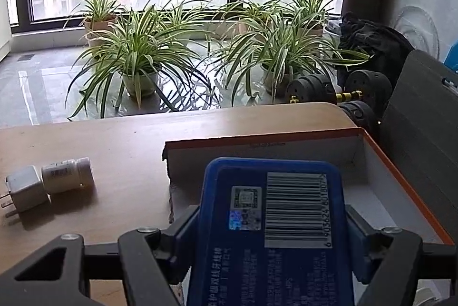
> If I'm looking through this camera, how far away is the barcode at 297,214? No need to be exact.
It's 5 in away.
